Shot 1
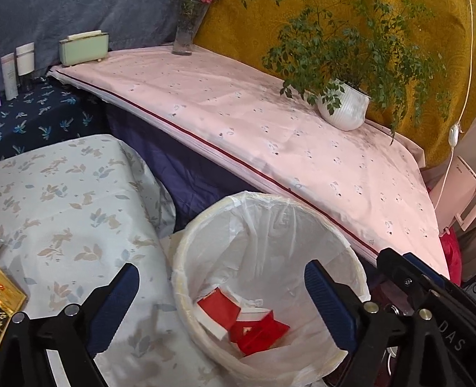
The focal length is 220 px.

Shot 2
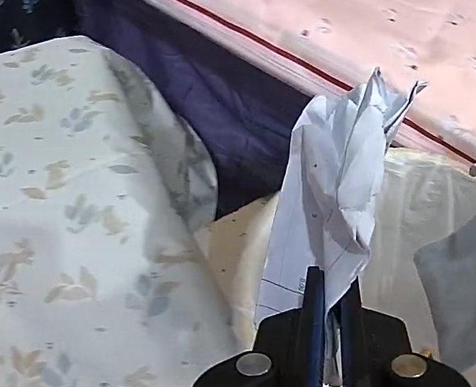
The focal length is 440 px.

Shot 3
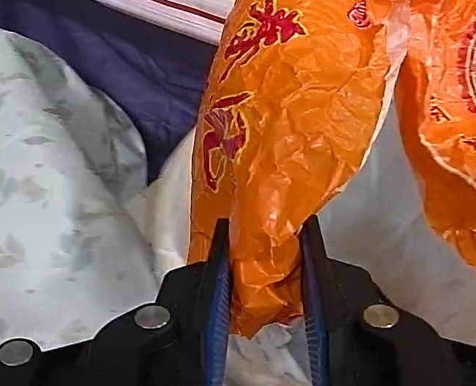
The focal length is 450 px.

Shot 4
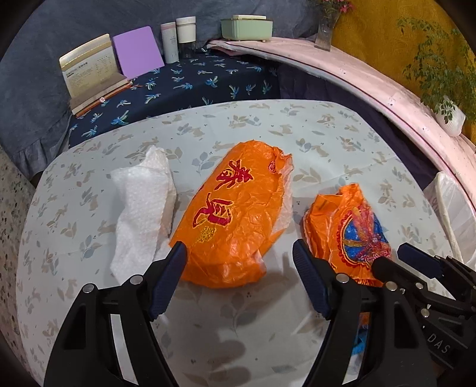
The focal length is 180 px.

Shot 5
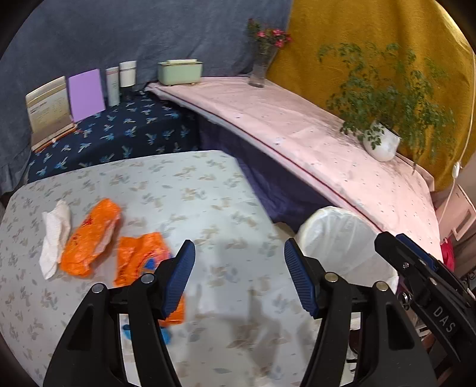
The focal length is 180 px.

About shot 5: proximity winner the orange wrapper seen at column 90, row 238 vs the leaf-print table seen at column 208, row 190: the orange wrapper
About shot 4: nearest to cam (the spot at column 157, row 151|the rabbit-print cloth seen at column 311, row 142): the spot at column 157, row 151
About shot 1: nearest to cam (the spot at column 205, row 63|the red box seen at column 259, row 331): the red box seen at column 259, row 331
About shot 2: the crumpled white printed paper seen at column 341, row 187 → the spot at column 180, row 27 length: 13.0 in
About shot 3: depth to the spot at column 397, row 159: 14.6 in
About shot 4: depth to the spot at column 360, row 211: 6.0 in
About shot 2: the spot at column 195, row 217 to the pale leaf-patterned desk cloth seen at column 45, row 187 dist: 12.5 in
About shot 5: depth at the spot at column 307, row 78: 34.2 in
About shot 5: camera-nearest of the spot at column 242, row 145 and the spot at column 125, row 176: the spot at column 125, row 176
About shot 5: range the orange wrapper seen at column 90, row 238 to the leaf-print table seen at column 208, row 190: 8.8 in
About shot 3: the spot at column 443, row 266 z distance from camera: 14.1 in
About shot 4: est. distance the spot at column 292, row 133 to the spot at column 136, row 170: 7.7 in
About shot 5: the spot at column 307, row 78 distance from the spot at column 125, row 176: 41.3 in
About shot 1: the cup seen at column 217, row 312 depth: 13.7 in
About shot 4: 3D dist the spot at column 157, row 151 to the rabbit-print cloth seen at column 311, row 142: 7.4 in
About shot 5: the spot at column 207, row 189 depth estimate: 13.6 in
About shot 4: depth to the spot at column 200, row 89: 16.7 in
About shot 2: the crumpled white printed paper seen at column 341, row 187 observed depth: 4.9 in
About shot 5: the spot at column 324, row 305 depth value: 2.4 in
